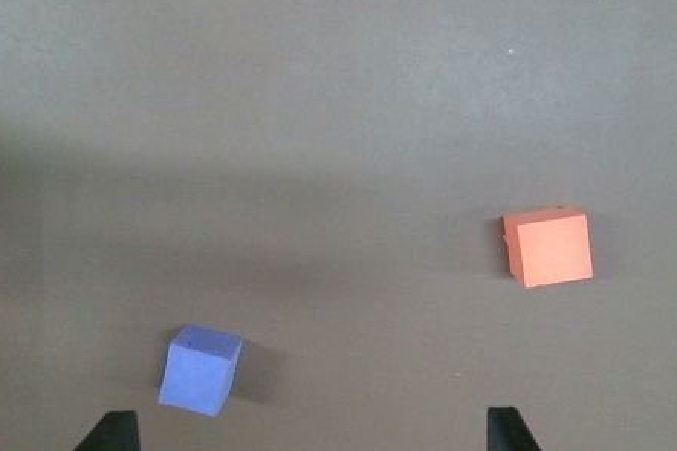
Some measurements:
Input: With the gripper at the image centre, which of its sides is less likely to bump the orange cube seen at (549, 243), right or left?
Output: Left.
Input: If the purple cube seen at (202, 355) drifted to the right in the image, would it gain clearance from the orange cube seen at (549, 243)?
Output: No.
